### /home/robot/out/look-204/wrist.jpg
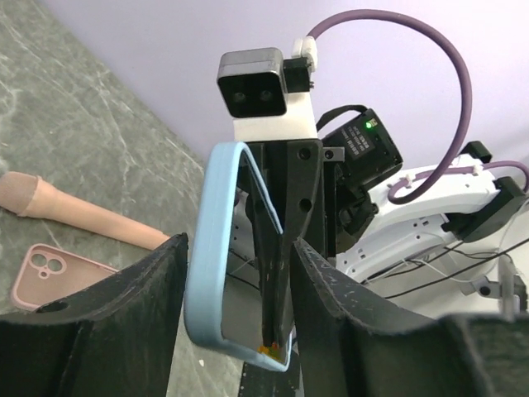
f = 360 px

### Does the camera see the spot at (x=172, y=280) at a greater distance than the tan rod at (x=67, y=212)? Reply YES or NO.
NO

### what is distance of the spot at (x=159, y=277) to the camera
4.0 inches

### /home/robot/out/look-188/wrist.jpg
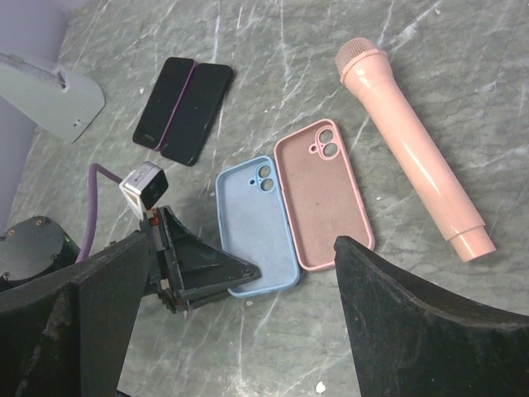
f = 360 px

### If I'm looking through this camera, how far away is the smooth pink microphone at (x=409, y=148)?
12.2 inches

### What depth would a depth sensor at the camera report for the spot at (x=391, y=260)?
12.8 inches

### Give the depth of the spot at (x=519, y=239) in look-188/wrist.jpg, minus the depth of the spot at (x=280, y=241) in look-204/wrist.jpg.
2.8 inches

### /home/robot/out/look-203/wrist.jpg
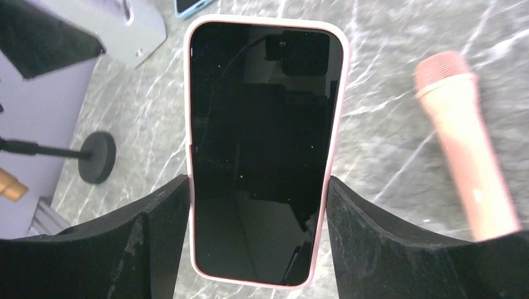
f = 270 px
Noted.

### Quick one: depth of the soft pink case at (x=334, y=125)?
5.0 inches

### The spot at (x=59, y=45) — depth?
7.4 inches

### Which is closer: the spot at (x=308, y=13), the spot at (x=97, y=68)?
the spot at (x=308, y=13)

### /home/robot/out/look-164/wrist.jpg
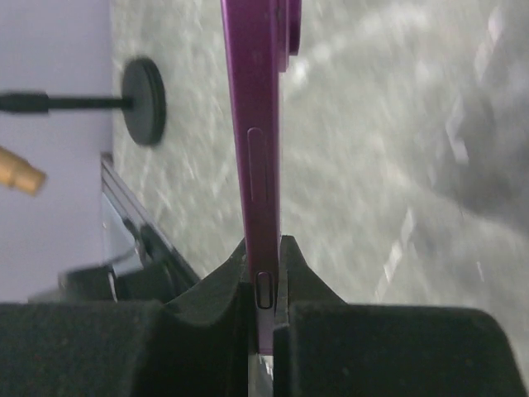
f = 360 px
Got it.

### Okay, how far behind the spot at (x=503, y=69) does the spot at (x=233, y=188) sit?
7.3 inches

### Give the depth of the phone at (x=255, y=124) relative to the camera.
2.5 inches

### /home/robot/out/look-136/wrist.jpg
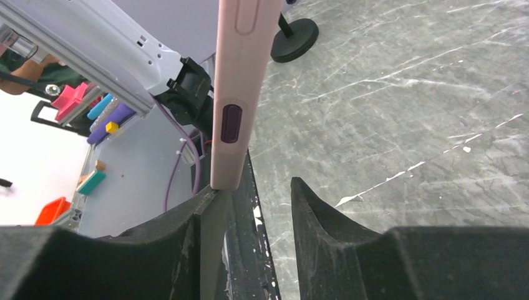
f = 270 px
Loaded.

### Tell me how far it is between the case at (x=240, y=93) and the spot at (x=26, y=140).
117.7 inches

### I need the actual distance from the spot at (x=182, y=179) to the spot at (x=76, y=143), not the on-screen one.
102.5 inches

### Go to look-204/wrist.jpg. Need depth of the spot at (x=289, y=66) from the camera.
9.1 inches

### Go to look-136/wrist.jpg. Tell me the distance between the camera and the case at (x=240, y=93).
2.7 inches

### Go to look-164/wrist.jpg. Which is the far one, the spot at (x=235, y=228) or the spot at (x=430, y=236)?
the spot at (x=235, y=228)

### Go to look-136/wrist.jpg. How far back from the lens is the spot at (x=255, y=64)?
2.4 inches

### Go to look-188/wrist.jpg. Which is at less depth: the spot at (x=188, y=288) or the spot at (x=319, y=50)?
the spot at (x=188, y=288)

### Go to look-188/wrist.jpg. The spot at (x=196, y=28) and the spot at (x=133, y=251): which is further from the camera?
the spot at (x=196, y=28)

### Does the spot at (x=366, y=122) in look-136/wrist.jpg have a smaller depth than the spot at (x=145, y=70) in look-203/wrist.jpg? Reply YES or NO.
YES

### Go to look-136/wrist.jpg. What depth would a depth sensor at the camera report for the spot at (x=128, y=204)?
23.3 inches

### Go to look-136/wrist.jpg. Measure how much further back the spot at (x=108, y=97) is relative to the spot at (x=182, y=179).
16.1 inches

